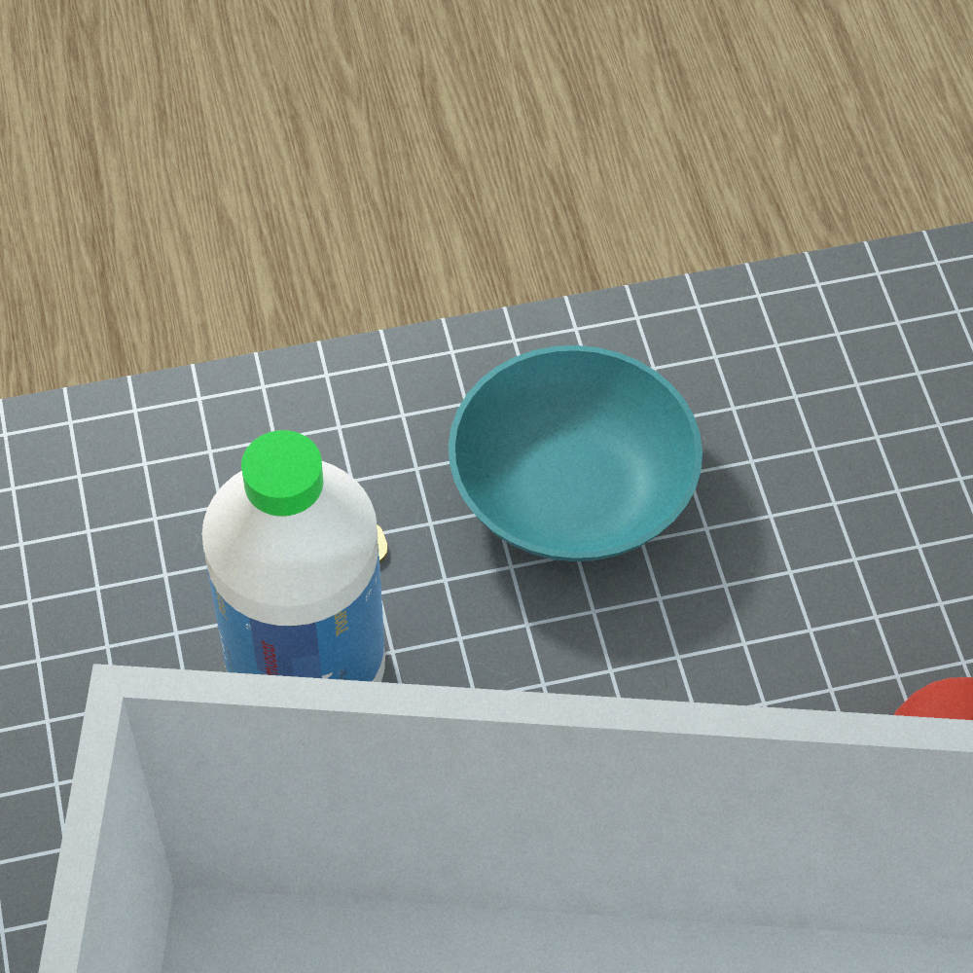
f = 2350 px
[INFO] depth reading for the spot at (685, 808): 85cm.
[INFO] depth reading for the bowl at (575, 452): 106cm.
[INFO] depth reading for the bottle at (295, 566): 89cm.
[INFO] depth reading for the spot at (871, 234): 221cm.
